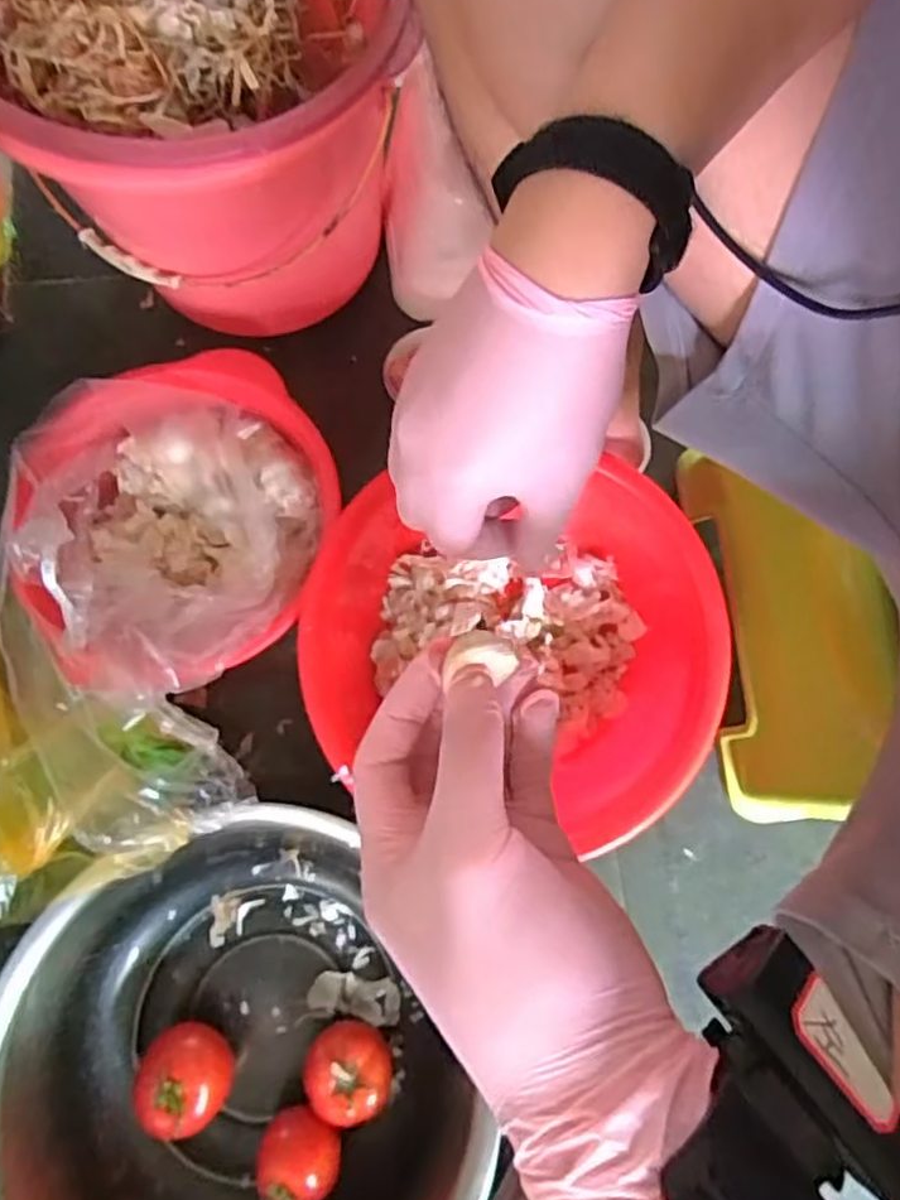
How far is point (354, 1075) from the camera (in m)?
0.594
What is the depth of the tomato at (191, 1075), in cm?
60.9
